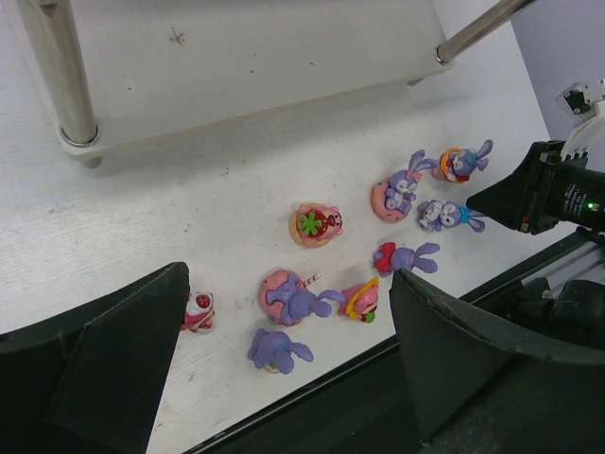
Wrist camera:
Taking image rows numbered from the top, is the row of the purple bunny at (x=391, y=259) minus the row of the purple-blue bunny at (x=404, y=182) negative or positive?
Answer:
positive
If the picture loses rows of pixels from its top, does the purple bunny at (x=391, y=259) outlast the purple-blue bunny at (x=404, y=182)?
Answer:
yes
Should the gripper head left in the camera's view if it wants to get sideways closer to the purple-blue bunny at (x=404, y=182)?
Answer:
no
